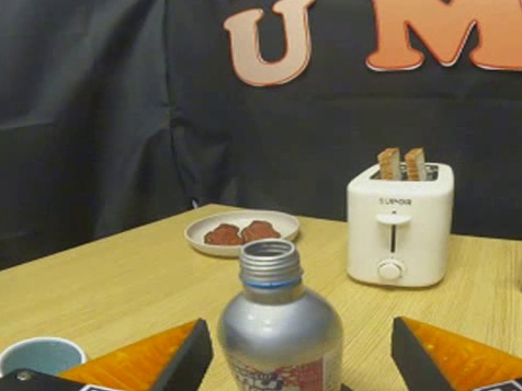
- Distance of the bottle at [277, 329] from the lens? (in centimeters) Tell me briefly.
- The z-distance from the camera to the bottle at [277, 329] is 16.5 centimeters.
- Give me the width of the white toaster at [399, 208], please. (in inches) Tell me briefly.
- The white toaster at [399, 208] is roughly 4.6 inches across.
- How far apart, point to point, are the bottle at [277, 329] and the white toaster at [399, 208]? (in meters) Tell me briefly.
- The Euclidean distance from the bottle at [277, 329] to the white toaster at [399, 208] measures 0.253 meters.
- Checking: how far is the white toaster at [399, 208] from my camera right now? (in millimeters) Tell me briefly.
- The z-distance from the camera to the white toaster at [399, 208] is 376 millimeters.
